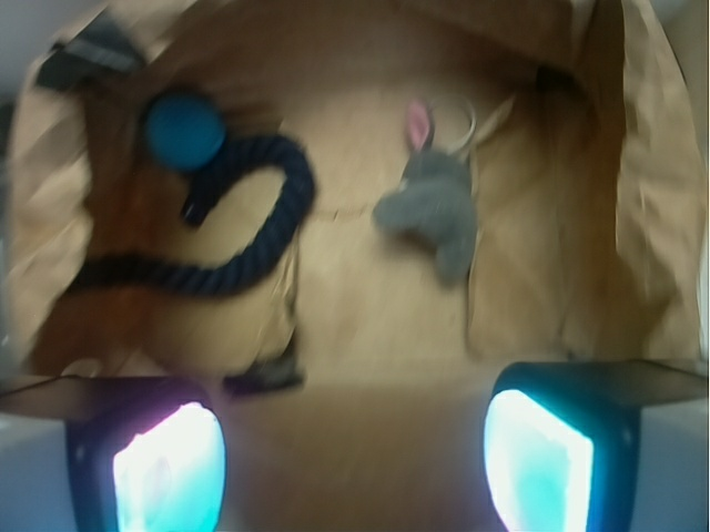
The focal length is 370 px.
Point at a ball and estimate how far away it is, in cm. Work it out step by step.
Position in the image: (182, 126)
Endpoints: (154, 101), (212, 159)
Size in the image = sqrt((212 - 154)^2 + (159 - 101)^2) = 82 px
Real size: about 4.2 cm
Distance from the camera = focal length * real size / size in the image = 370 * 4.2 / 82 = 19.0 cm
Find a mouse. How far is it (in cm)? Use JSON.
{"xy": [438, 205], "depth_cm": 17.2}
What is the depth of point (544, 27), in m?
0.138
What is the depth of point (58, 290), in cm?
12.1
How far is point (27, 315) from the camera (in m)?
0.117
